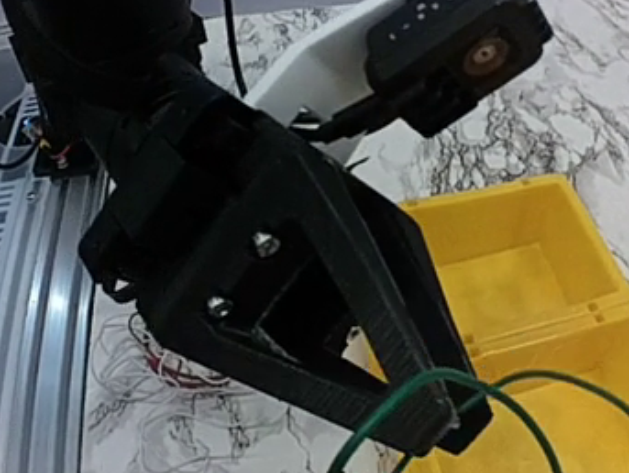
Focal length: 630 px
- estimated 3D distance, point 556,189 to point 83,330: 15.1 in
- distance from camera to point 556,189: 17.7 in
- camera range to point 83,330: 19.1 in
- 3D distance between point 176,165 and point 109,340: 13.6 in
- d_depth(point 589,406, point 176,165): 9.8 in
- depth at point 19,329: 19.1 in
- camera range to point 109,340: 18.7 in
